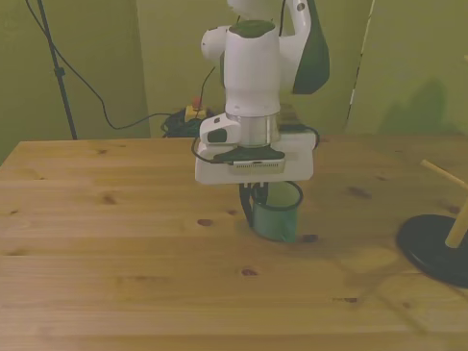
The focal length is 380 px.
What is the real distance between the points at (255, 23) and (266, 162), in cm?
21.6
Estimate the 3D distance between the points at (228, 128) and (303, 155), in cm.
13.4
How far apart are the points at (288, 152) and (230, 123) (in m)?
0.112
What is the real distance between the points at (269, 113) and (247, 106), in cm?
3.6
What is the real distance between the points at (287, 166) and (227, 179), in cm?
10.2
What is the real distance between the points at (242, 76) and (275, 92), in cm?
5.9
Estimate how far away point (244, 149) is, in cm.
60.4
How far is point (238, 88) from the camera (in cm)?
55.5
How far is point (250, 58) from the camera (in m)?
0.531
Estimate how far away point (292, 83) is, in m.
0.620
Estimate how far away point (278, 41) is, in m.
0.538
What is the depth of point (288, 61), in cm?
60.4
